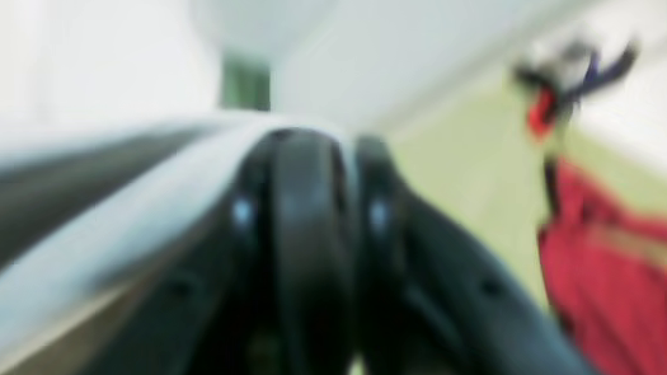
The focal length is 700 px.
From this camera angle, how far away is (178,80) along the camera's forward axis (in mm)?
461

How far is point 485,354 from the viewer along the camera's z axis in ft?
0.234

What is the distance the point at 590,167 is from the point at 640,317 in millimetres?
166

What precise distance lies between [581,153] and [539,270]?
17.9 centimetres

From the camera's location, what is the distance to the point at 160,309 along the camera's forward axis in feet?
0.267

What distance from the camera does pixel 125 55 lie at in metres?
0.443

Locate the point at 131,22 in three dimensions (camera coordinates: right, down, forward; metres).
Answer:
(-0.129, -0.105, 0.457)

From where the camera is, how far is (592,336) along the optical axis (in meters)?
0.642

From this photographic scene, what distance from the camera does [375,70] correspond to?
0.402 meters

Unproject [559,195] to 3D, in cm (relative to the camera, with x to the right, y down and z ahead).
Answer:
(22.4, 0.8, 68.7)

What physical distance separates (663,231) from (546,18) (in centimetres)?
56.4

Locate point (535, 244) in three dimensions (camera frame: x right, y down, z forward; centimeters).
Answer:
(18.8, 5.4, 64.2)

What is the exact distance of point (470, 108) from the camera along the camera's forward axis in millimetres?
656

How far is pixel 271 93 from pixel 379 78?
12.1 centimetres

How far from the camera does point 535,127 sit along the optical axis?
0.716 meters

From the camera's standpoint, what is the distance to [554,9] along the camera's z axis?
1.009 feet
